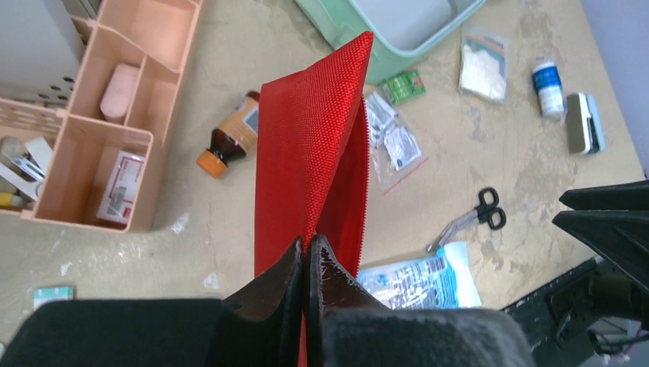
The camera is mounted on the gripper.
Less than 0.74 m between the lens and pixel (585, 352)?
yes
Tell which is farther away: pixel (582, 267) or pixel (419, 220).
pixel (582, 267)
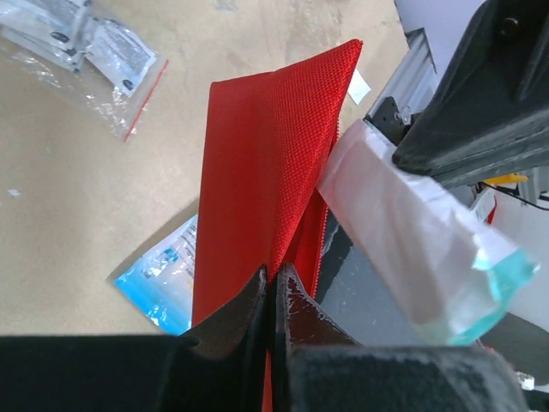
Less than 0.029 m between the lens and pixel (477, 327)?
no
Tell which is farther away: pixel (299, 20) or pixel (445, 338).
pixel (299, 20)
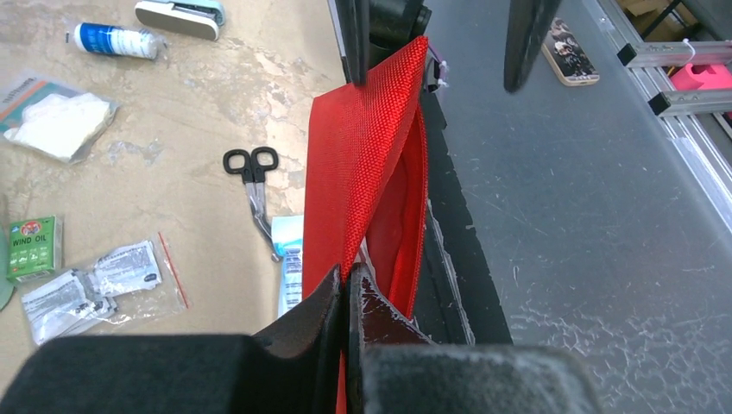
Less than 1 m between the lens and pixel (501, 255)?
yes
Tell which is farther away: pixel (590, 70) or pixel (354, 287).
pixel (590, 70)
